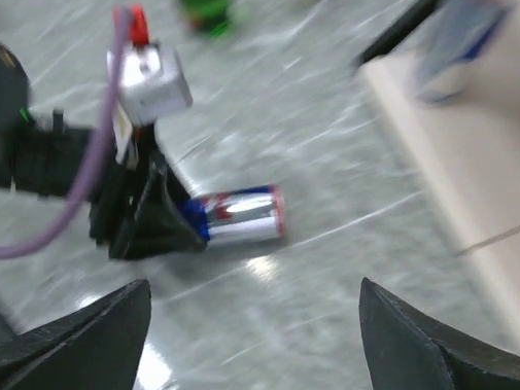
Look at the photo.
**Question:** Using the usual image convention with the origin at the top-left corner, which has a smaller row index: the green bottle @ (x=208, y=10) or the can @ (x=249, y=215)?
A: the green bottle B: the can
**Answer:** A

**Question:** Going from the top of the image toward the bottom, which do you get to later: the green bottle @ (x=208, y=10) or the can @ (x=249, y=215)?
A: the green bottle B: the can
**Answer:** B

